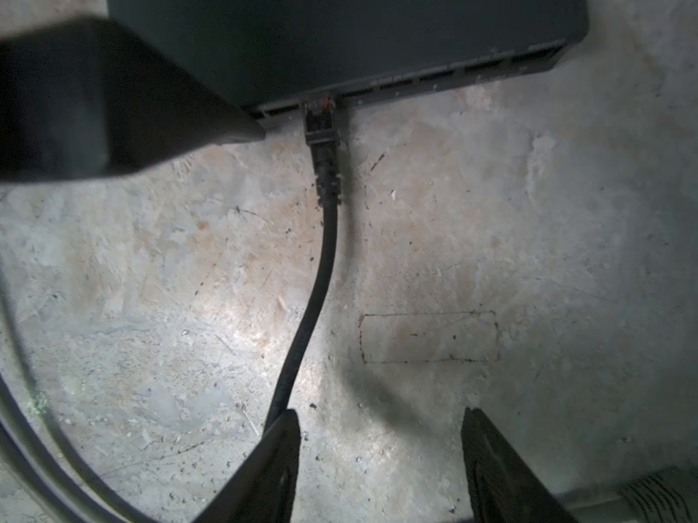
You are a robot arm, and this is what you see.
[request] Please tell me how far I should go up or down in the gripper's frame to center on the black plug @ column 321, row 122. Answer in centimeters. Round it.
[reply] Up: 8 centimeters
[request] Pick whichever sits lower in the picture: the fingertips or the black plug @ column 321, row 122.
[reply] The fingertips
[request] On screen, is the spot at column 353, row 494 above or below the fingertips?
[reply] Below
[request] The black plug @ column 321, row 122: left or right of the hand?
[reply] Left
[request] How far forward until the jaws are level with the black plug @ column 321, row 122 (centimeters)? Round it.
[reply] 5 centimeters
